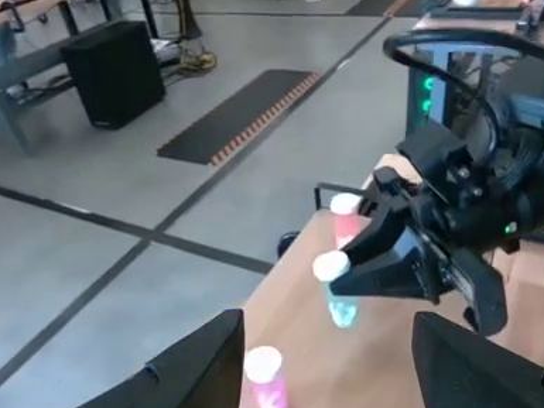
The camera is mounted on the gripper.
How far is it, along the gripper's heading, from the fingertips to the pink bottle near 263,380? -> 168 mm
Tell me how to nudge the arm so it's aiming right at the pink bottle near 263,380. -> left by 32 mm, down by 133 mm
